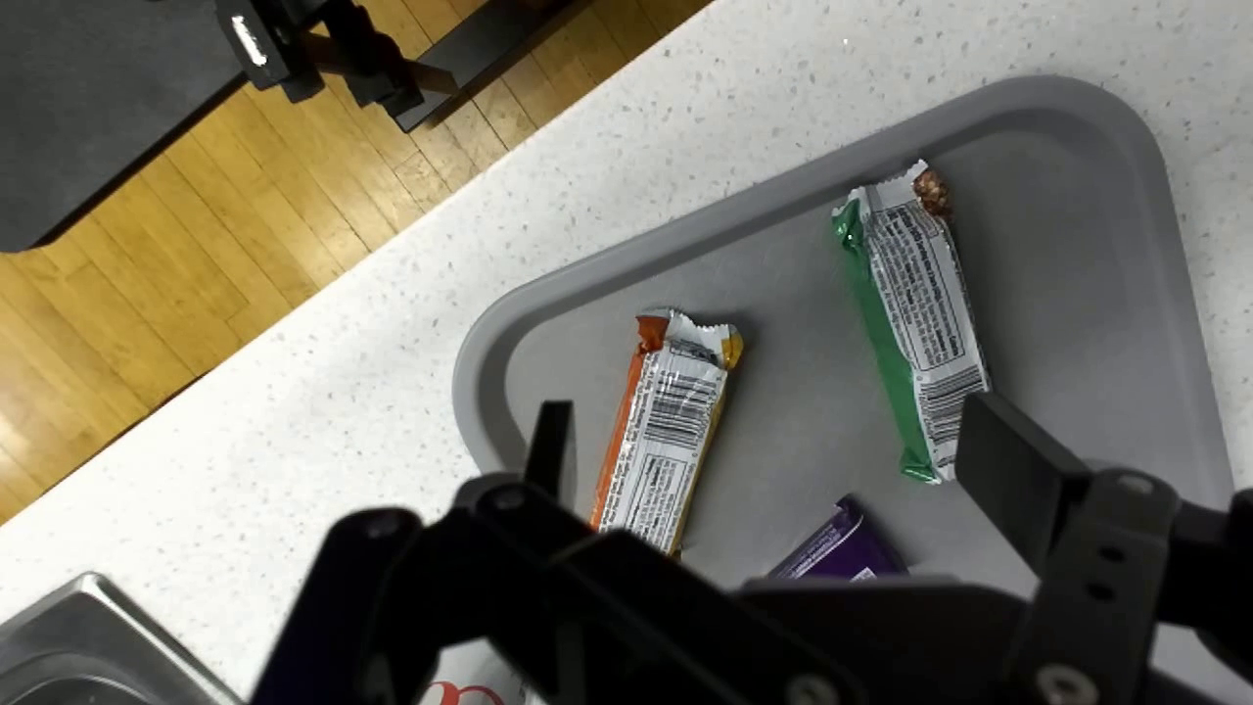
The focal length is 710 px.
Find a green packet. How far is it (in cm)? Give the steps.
Location: (894, 236)
Endpoints: (870, 338), (968, 311)
Span in the image = sqrt((968 - 870)^2 + (338 - 311)^2) = 102 px
True span ≈ 3.9 cm
Depth = focal length * true span / span in the image = 710 * 3.9 / 102 = 27.1 cm
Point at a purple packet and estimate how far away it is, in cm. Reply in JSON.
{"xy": [846, 551], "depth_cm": 32.8}
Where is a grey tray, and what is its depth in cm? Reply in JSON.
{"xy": [1038, 145], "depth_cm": 28.7}
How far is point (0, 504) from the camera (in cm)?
138.6
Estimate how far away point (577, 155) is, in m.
0.30
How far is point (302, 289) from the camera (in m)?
1.23
